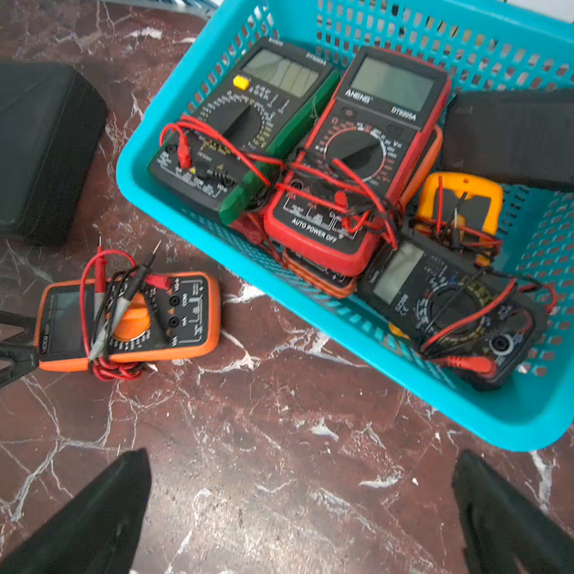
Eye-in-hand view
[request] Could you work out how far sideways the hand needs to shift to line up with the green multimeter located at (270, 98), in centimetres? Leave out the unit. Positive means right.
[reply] -2.3
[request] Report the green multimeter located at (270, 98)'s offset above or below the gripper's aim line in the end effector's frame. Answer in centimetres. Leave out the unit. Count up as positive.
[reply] 9.6
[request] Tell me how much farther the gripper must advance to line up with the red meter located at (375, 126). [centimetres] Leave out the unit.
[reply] 22.3
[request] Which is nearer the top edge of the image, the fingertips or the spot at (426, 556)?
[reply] the fingertips
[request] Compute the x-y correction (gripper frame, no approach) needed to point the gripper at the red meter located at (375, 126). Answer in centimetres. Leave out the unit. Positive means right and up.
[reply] 6.2, 7.7
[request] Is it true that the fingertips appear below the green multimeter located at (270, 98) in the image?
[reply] yes
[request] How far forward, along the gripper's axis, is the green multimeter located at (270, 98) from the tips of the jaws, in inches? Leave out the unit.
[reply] 9.3
